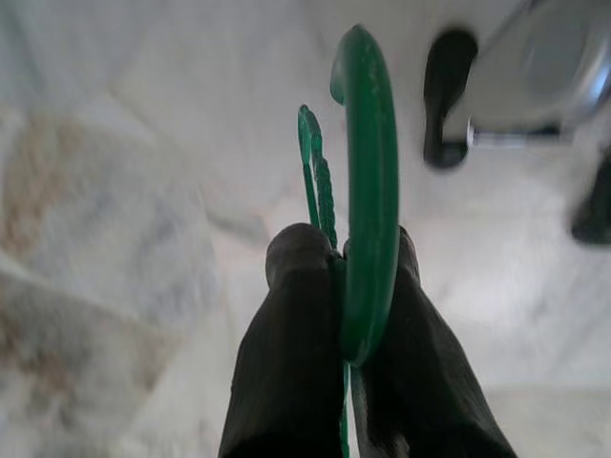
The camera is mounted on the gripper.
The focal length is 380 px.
Distance between point <423, 80> and the pale marbled floor at <125, 191> please
Use inches. Just the number. 19.9
